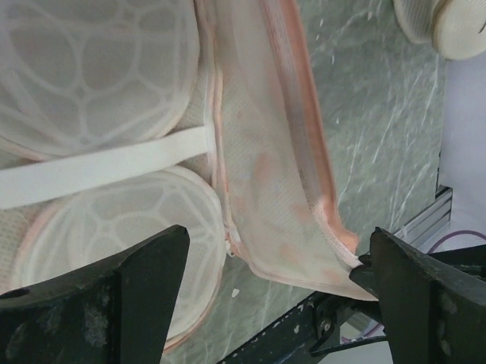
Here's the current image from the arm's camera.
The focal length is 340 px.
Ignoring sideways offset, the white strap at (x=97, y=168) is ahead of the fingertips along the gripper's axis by seven centimetres.
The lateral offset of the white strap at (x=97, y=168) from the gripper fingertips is twelve centimetres left.
